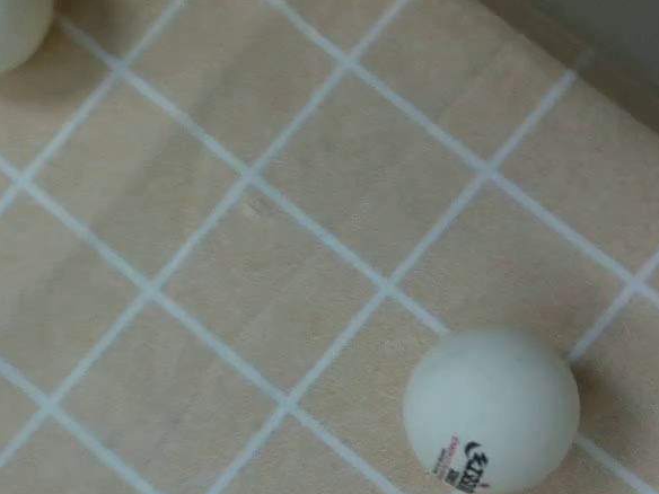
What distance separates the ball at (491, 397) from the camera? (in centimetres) Roughly 22.0 centimetres from the viewpoint.
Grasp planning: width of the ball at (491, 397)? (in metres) Around 0.038 metres, I'd say.
